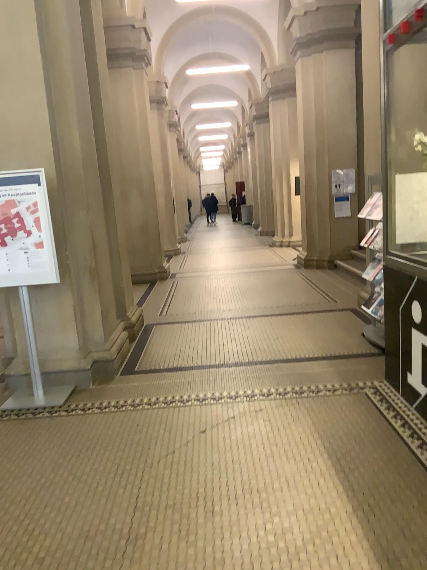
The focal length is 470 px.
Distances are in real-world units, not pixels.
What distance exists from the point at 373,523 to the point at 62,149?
3.41 metres

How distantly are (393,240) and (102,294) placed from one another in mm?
2560

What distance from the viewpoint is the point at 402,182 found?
140 inches

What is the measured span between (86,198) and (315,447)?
273 cm

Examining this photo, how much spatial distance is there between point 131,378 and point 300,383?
1477 millimetres

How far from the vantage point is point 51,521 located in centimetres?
231

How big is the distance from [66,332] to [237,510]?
92.9 inches

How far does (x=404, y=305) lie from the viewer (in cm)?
321

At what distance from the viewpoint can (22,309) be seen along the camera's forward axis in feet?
12.3

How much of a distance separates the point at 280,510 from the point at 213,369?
80.5 inches

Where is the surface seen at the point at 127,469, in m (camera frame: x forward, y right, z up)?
(2.72, -0.50, -1.10)

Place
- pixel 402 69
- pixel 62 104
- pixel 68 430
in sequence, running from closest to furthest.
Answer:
pixel 68 430, pixel 62 104, pixel 402 69

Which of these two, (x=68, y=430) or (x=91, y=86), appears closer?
(x=68, y=430)

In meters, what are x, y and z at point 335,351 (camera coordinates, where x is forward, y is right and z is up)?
(4.40, 1.15, -0.68)

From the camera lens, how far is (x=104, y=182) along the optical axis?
4.35 metres

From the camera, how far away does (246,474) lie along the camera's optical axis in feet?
8.49

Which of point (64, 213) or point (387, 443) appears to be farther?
point (64, 213)

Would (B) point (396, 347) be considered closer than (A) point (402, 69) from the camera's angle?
Yes

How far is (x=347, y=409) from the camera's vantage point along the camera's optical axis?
326 centimetres

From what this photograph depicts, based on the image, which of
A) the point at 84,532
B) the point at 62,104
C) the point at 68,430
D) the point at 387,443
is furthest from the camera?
the point at 62,104

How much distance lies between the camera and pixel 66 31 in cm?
396

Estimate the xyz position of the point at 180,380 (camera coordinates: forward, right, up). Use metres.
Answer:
(4.03, -0.28, -0.87)

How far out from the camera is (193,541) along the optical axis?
212 cm
